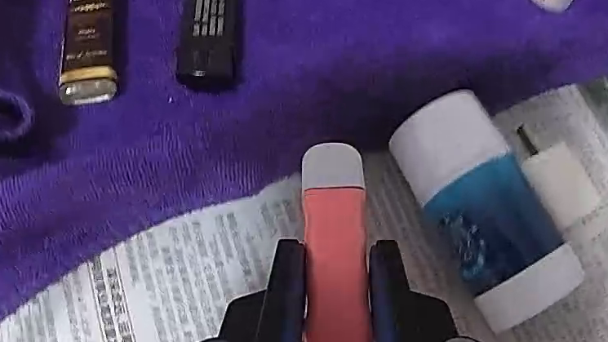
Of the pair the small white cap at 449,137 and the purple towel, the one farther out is the purple towel.
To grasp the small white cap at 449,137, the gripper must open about 3.4cm.
